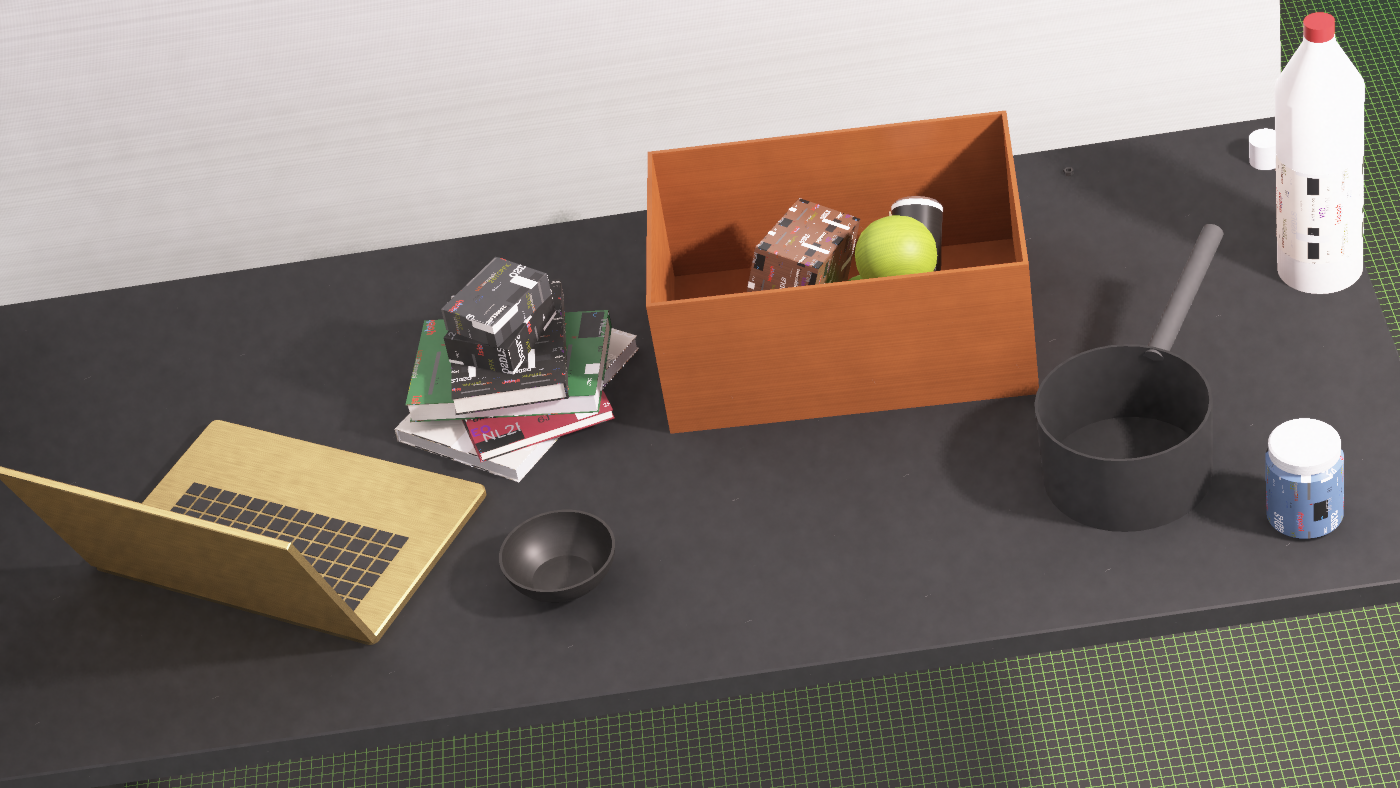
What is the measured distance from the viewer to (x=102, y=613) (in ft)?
9.935

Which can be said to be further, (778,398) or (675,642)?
(778,398)

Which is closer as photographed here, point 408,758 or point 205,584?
point 205,584

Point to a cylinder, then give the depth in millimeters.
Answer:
(1262, 149), 3295 millimeters

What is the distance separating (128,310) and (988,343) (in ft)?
3.278

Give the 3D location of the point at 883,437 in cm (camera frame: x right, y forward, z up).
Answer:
(18.6, 306.8, -4.4)

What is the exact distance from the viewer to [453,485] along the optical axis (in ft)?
10.117

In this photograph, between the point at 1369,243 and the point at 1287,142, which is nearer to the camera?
the point at 1287,142

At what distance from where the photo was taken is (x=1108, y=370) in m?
2.998

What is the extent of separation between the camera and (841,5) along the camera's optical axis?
3.484 metres

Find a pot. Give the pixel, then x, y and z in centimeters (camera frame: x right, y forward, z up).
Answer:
(1131, 422), at (43.2, 302.8, -2.9)

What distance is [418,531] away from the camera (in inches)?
119.62

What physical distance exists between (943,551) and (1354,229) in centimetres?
56.7

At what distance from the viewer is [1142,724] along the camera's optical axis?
3.730 meters

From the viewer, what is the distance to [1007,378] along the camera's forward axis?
3072mm

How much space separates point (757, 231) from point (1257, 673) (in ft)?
3.152

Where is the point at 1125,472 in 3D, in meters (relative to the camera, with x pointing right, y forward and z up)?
(0.402, 2.864, -0.074)

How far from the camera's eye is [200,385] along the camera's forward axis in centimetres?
328.1

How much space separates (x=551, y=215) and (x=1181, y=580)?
1088 mm
